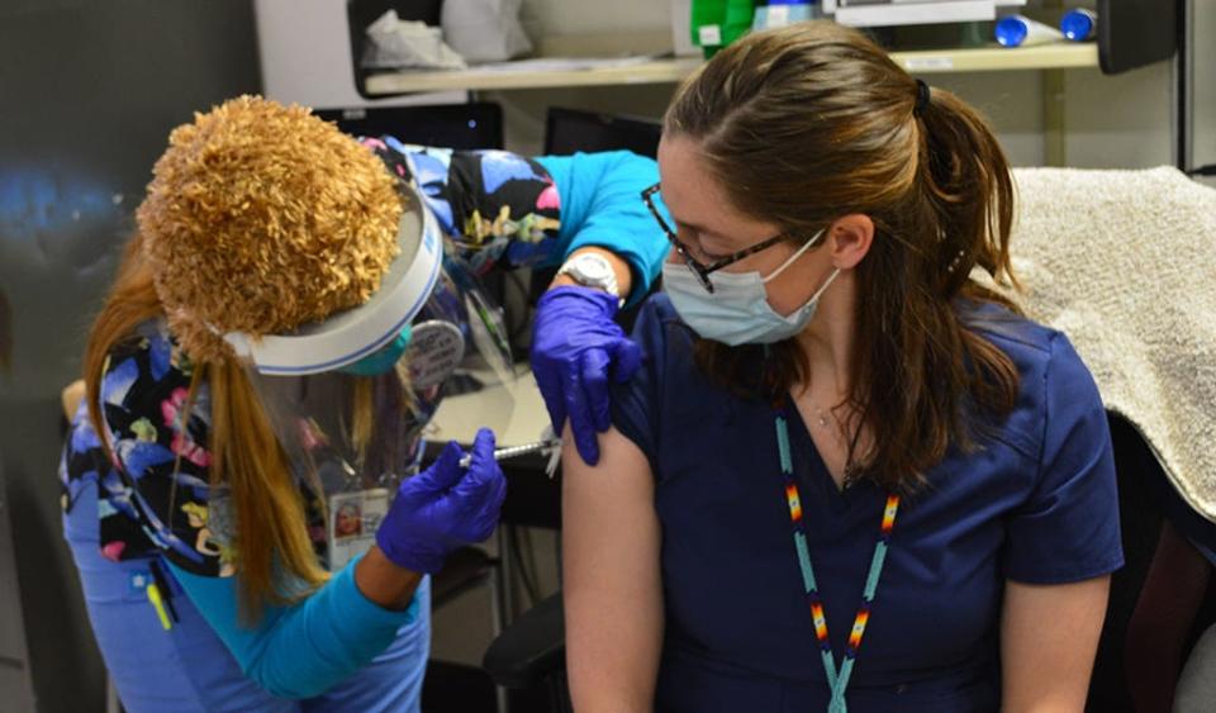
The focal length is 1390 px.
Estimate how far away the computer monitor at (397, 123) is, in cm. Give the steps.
Opposite edges: (313, 112), (502, 112)
Actual span ~ 36.4 cm
Span in pixels = 502 - 313 = 189 px
Depth = focal length * actual span / span in pixels = 1390 * 36.4 / 189 = 267.7 cm
